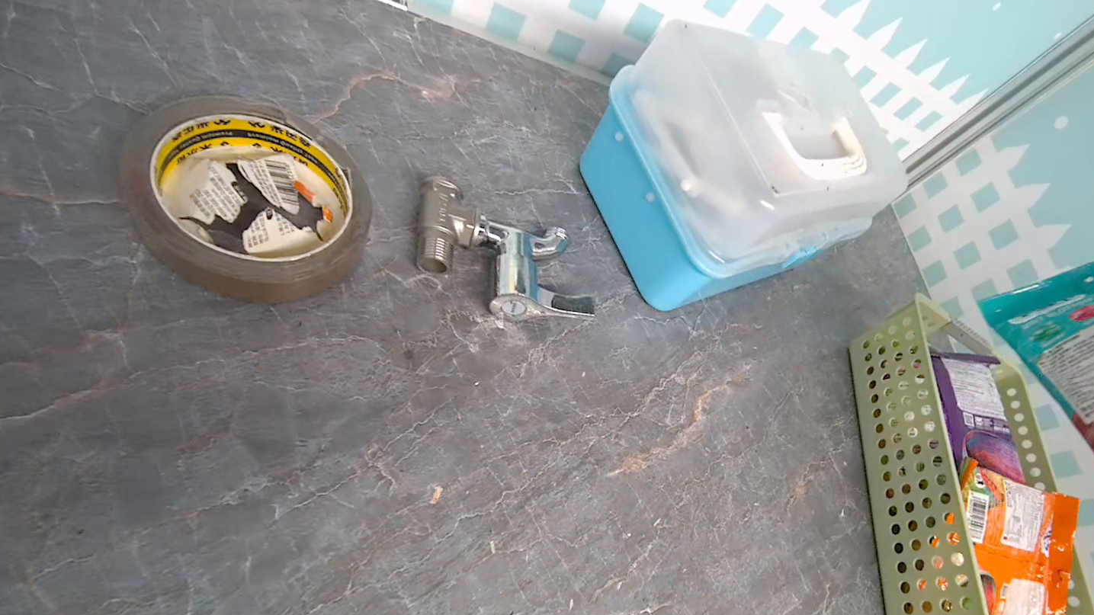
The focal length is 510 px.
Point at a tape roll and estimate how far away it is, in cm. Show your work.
Position in the image: (247, 197)
Edge pixels: (226, 294), (262, 104)
Apparent span = sqrt((262 - 226)**2 + (294 - 104)**2) = 193 px
True span ~ 10.0 cm
Depth = focal length * true span / apparent span = 510 * 10.0 / 193 = 26.4 cm
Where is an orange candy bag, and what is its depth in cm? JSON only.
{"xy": [1020, 521], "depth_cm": 42.3}
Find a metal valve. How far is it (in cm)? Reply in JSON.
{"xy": [450, 222], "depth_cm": 30.6}
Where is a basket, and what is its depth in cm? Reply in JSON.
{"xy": [923, 546], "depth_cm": 41.1}
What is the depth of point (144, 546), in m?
0.201
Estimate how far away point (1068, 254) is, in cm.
67.4
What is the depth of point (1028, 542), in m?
0.426
